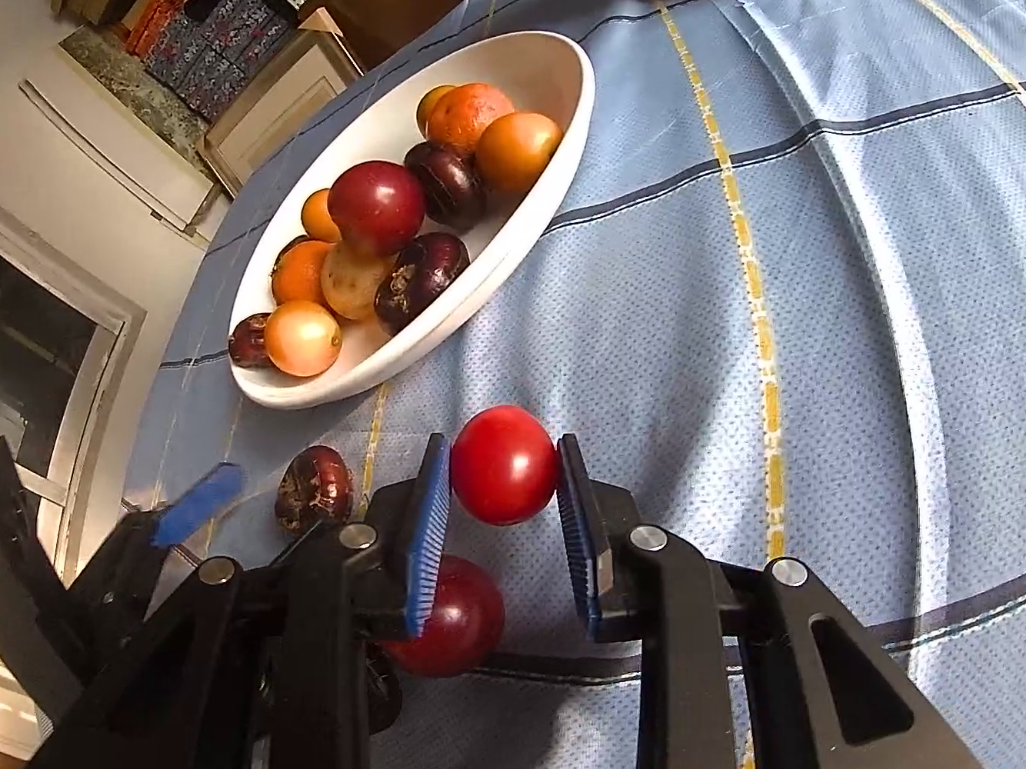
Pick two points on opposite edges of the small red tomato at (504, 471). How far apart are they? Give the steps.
Actual size ≈ 3.1 cm
Edge pixels: (472, 417), (531, 517)
Apparent size = √((531 − 472)² + (517 − 417)²) = 116 px
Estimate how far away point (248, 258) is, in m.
0.434
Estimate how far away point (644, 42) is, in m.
0.233
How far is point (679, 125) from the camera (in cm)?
18.5
